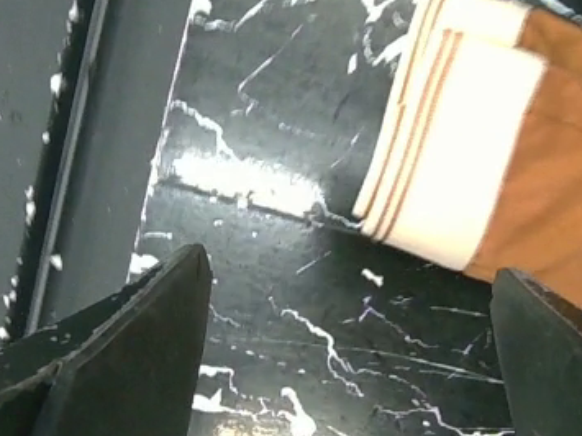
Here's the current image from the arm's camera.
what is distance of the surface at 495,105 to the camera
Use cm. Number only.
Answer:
18.8
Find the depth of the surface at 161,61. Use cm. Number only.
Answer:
24.4
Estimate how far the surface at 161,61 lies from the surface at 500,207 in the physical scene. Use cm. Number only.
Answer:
13.5
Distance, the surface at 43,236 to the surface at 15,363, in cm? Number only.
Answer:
17.7
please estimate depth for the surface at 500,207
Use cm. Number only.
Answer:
20.4
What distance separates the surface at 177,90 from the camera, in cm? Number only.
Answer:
24.3
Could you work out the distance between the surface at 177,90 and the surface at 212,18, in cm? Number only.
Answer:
3.0
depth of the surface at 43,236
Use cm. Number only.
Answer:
26.2
